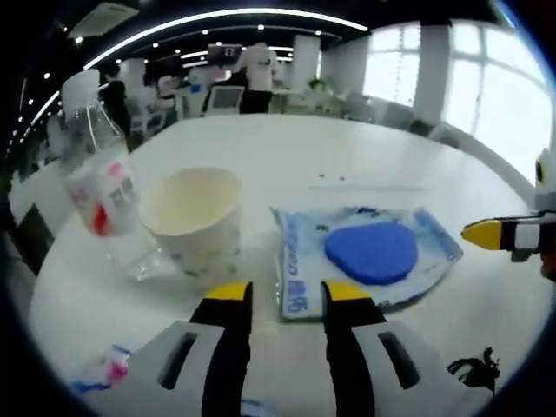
Which is nearer to the camera, would you say: the point at [380, 201] or the point at [214, 244]?
Answer:
point at [214, 244]
Which is the far one, the point at [394, 106] or the blue-and-white packet near [302, 257]?
Answer:
point at [394, 106]
The point at [289, 238]: more than 0.3 m from the lens or not? (yes/no)
Answer:
no
